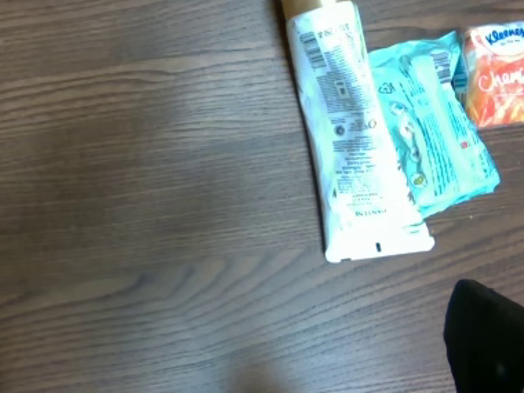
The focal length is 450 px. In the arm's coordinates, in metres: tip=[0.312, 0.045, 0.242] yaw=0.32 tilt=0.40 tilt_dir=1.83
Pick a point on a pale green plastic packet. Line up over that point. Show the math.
Pale green plastic packet: pixel (450, 170)
Spot straight below the gripper: (191, 172)
Error right in the image ≈ 0.184 m
Error up in the image ≈ 0.005 m
Image right, in the arm's axes = (cos(yaw), sin(yaw)) = (cos(0.32), sin(0.32)) = (0.949, 0.315)
Image up, in the arm's axes = (-sin(yaw), cos(yaw)) = (-0.315, 0.949)
Move = error right · image right + error up · image up = 0.184 · (0.949, 0.315) + 0.005 · (-0.315, 0.949) = (0.173, 0.063) m
Goal = tip + move = (0.312, 0.045) + (0.173, 0.063) = (0.485, 0.108) m
Length of the move = √(0.173² + 0.063²) = 0.184 m
Lined up before moving (within 0.02 m)? 0.184 ≥ 0.02, so no
